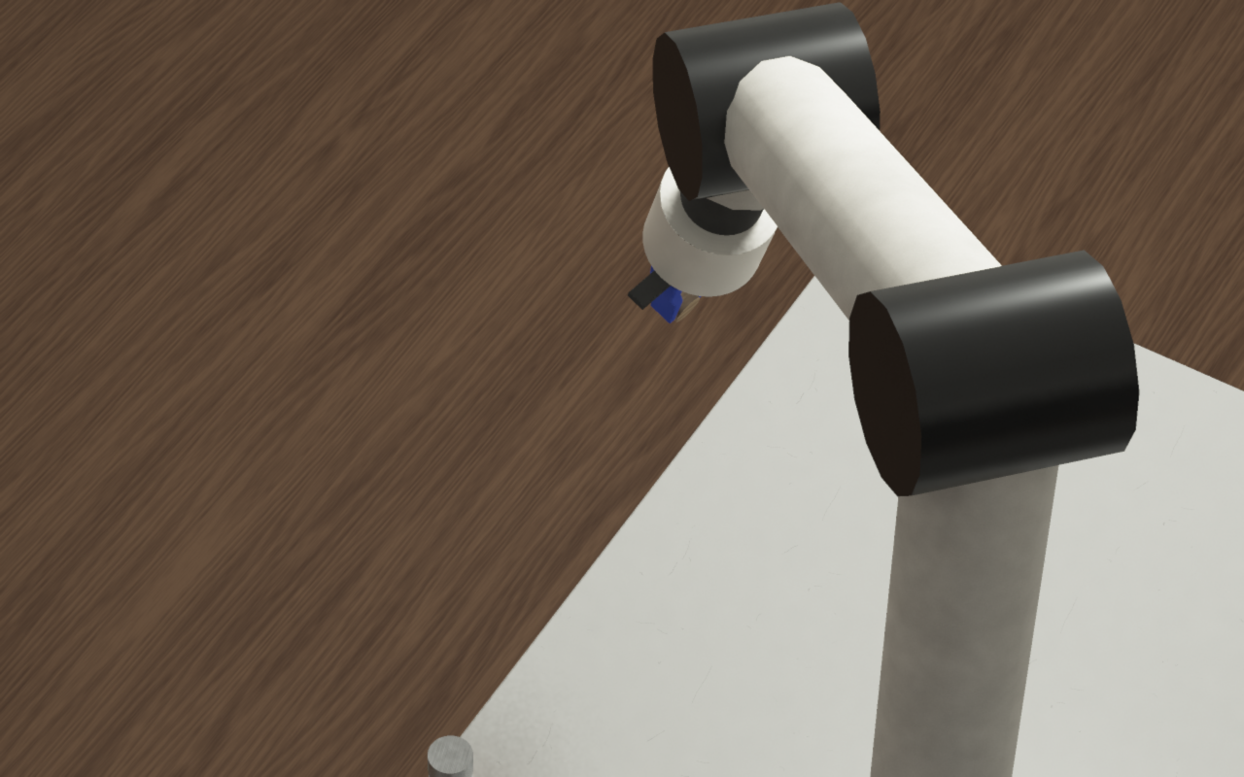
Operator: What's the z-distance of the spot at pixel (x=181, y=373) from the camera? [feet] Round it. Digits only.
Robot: 12
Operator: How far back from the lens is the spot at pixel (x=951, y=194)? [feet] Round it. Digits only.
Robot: 12
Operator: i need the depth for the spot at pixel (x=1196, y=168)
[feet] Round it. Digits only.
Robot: 13
